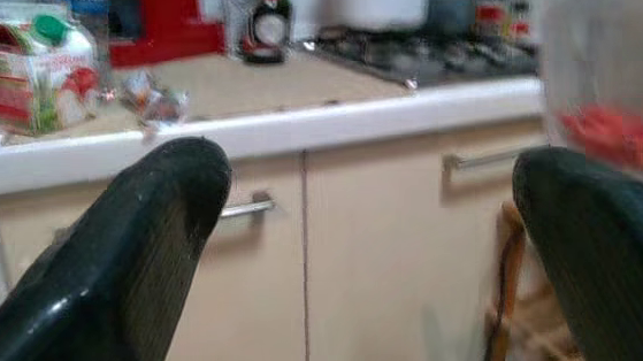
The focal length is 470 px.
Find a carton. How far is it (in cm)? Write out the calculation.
Position in the image: (37, 75)
Opposite edges: (32, 3), (42, 133)
Size in pixels = √((42 − 32)² + (133 − 3)²) = 130 px
Actual size ≈ 11.0 cm
Depth = focal length × actual size ÷ size in pixels = 470 × 11.0 ÷ 130 = 39.8 cm
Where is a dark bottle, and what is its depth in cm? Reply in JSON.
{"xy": [265, 41], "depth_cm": 85.3}
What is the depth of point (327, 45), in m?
0.816
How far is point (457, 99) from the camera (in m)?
0.551
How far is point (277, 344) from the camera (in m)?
0.541
